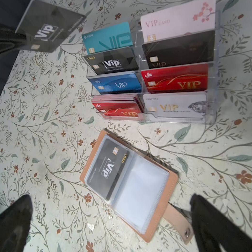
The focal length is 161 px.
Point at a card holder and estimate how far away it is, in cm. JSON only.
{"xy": [172, 177], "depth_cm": 24.4}
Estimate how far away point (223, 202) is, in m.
0.212
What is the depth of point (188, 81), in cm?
22.5
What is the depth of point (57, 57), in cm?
47.4
